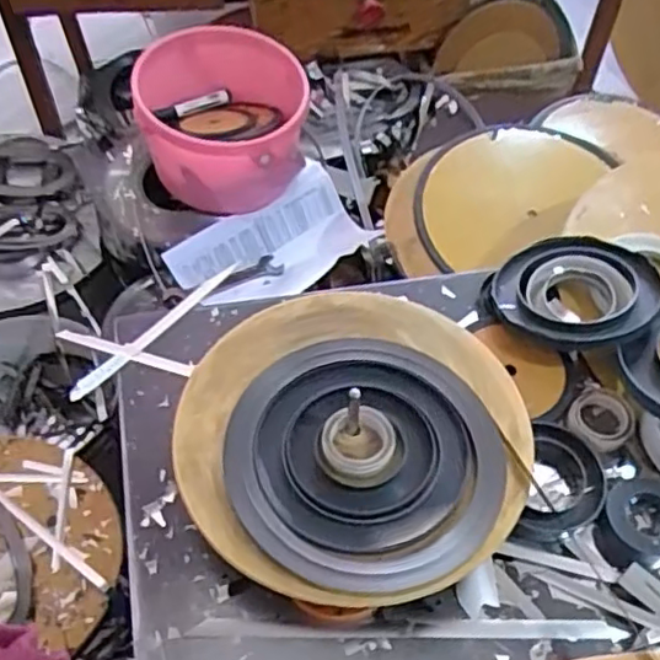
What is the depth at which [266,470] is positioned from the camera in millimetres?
587

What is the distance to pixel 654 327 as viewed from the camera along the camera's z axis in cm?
70.4

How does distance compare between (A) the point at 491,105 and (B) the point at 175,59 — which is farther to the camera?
(A) the point at 491,105

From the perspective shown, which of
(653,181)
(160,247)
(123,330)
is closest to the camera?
(123,330)

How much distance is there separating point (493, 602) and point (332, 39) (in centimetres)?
93.9

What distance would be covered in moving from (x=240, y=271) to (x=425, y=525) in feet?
1.876

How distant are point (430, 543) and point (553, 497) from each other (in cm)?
14.9

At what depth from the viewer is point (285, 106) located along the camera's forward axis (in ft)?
3.832

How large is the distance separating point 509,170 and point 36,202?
0.736m

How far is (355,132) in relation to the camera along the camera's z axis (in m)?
1.219

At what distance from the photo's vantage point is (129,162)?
43.59 inches

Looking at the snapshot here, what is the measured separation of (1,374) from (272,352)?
74.6cm

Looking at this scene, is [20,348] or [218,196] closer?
[218,196]

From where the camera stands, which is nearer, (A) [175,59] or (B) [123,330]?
(B) [123,330]

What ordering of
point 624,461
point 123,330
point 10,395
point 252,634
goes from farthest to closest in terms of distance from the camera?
point 10,395 → point 123,330 → point 624,461 → point 252,634

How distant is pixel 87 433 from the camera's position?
3.716 ft

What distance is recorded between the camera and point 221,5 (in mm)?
1282

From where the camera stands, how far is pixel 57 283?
119.2 centimetres

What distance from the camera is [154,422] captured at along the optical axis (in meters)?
0.676

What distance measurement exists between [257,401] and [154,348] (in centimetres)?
15.3

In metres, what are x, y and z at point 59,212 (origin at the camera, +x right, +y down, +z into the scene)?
(-0.428, -0.177, 1.250)

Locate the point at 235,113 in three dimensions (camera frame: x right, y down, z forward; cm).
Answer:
(-12.5, -27.9, 107.1)

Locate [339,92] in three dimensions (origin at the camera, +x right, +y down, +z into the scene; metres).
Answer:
(0.016, -0.339, 1.184)
